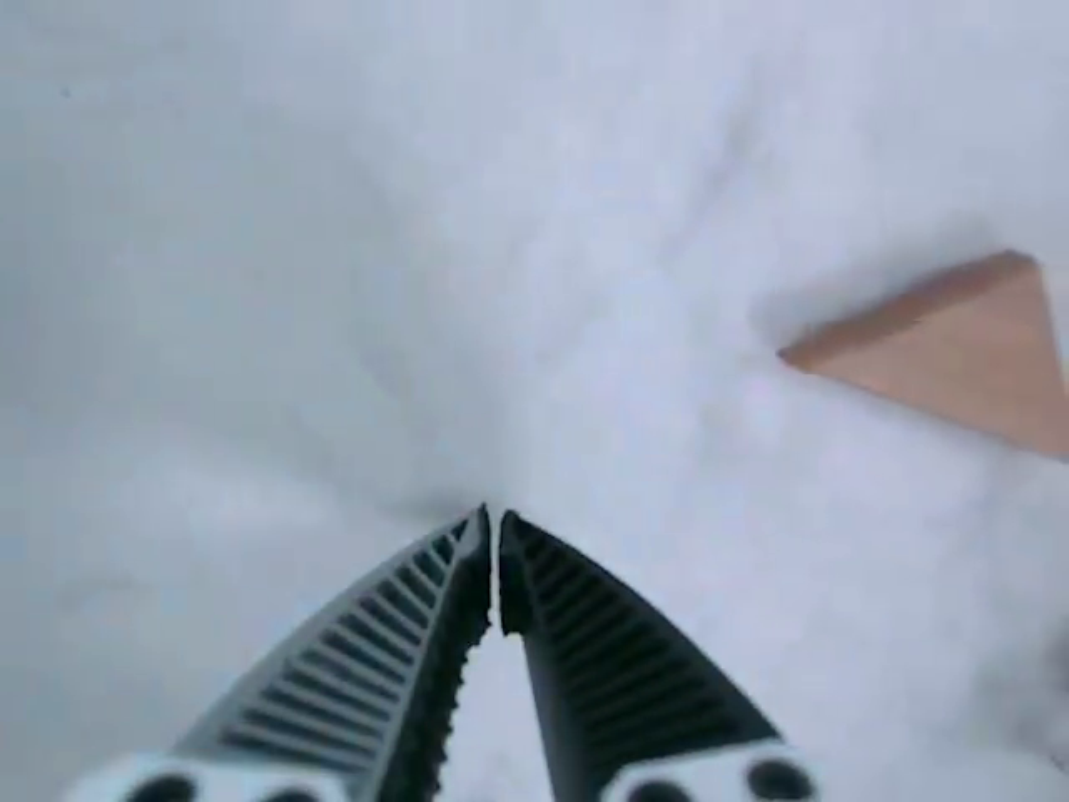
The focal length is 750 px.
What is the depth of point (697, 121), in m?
0.101
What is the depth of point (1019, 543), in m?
0.126
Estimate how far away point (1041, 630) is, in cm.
13.3
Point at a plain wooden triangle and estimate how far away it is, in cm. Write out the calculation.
Position in the image: (969, 351)
Opposite edges: (921, 409), (974, 260)
Apparent size = √((974 − 921)² + (409 − 260)²) = 158 px
Physical size ≈ 2.2 cm
Distance = focal length × physical size ÷ apparent size = 750 × 2.2 ÷ 158 = 10.4 cm
